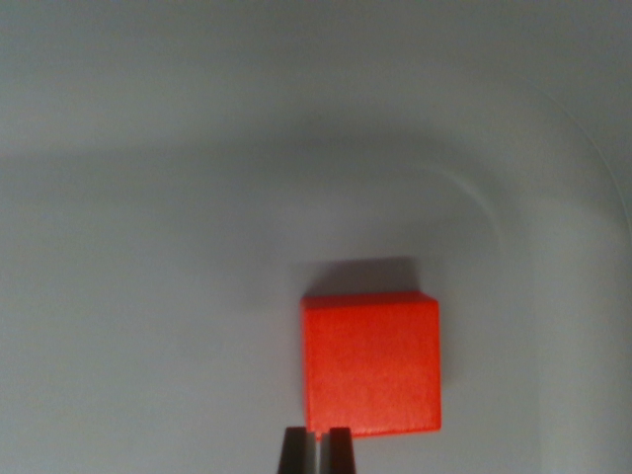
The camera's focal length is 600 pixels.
The red block at column 370, row 363 — depth? I need it in centimetres. Format: JSON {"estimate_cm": 19.4}
I'm wondering how far point column 84, row 85 is from the red block at column 370, row 363. I need it in centimetres. Format: JSON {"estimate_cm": 12.8}
Depth of point column 127, row 372 from the viewer? I need it in centimetres. Format: JSON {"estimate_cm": 20.5}
quick q: point column 350, row 287 under 30 cm from the cam? Format: JSON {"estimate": true}
